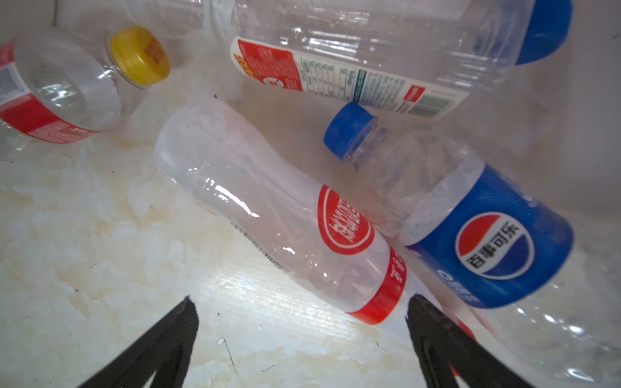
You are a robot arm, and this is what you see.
Input: Which side of the white red-labelled bottle near (216, 156) are the jaws on in the picture, left or right?
[A] right
[B] left
Output: A
Input: Is the blue-capped Pepsi bottle near (540, 288) to the right of the red label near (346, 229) or to the left of it, in the image?
[A] right
[B] left
Output: A
Input: Hey, in this wrist-cam shot, is the red label down or up from the white red-labelled bottle near (216, 156)?
[A] down
[B] up
Output: A
Input: vertically in the picture, does the blue-capped Pepsi bottle near (540, 288) go down or up to reach the red label?
[A] down
[B] up
Output: B
Input: Would the gripper's fingertips be short of the red label after a 3.8 centimetres push forward?
[A] Yes
[B] No
Output: B
